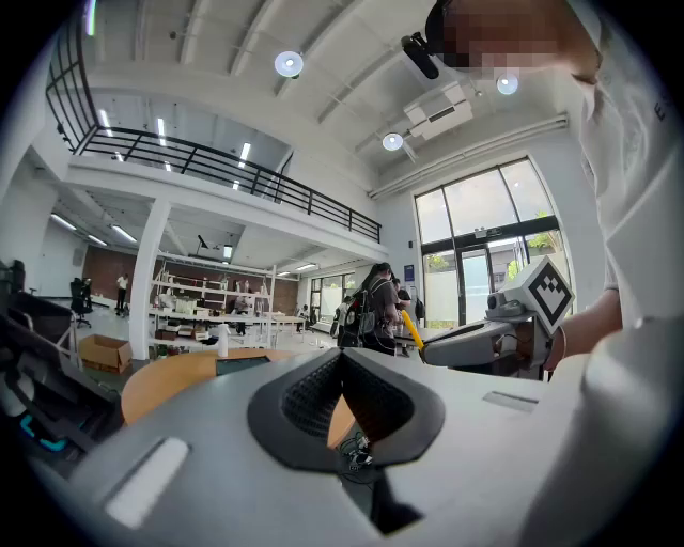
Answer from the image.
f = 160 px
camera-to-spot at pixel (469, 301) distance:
3.21 m
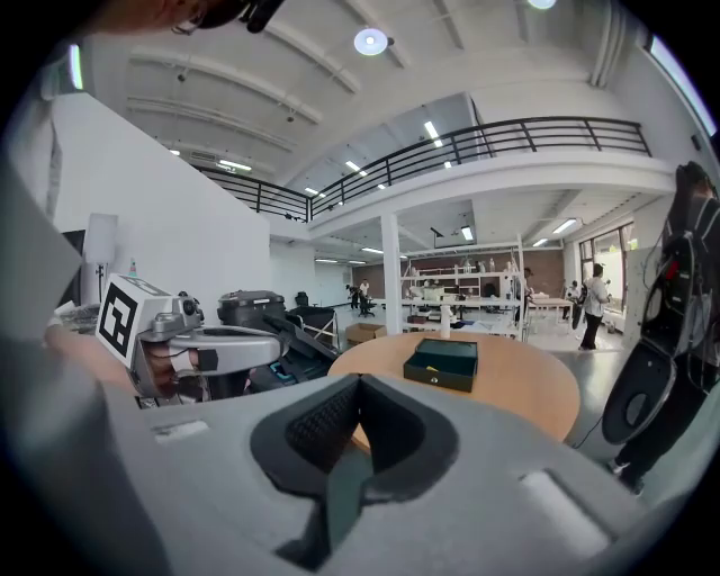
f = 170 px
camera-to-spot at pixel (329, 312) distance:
1.91 m
